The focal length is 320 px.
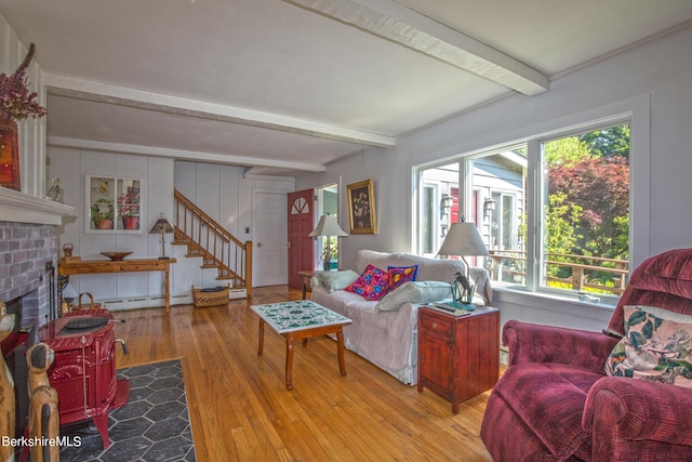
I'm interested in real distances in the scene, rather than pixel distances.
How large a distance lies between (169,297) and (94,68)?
11.4 feet

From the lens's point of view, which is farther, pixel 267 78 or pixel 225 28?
pixel 267 78

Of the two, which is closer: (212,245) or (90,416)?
(90,416)

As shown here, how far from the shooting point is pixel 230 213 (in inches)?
258

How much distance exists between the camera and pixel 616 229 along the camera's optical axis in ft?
7.72

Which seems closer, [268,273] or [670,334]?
[670,334]

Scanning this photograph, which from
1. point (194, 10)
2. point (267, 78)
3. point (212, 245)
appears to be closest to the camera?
point (194, 10)

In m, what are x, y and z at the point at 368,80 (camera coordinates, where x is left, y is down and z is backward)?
(-0.18, -1.24, -2.67)

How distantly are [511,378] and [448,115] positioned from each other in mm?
2688

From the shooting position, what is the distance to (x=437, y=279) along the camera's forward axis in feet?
10.0

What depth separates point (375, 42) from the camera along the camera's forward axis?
213 cm

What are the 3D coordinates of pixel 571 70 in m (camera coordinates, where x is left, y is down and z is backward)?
(-1.71, -1.21, -2.45)

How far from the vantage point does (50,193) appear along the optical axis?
3020 millimetres

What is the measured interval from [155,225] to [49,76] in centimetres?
278

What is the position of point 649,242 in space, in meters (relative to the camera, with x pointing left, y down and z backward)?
(-1.96, 0.08, -2.09)

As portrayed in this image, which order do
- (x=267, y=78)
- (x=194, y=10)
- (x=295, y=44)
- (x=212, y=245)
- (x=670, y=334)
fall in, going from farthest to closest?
(x=212, y=245), (x=267, y=78), (x=295, y=44), (x=194, y=10), (x=670, y=334)

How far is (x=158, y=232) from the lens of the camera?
493 centimetres

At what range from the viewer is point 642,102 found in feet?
6.93

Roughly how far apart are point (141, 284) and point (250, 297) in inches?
66.8

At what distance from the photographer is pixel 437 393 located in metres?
2.30

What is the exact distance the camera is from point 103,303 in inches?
190

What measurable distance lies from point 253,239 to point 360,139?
12.3 ft

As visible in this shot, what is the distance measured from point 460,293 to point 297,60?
6.96 ft
